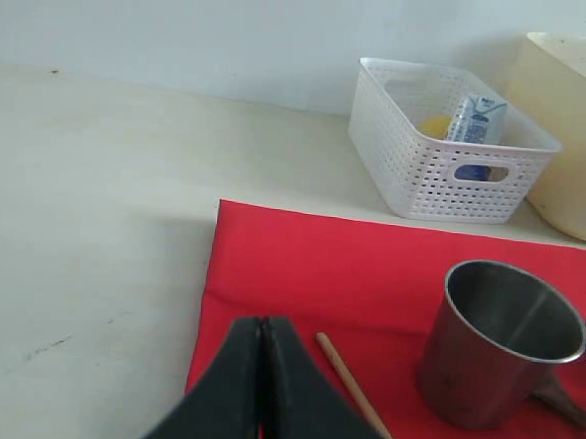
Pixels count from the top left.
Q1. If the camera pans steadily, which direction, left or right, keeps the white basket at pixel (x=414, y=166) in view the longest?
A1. Right

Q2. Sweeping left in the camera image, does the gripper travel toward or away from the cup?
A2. Away from

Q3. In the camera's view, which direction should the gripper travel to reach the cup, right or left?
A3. Right

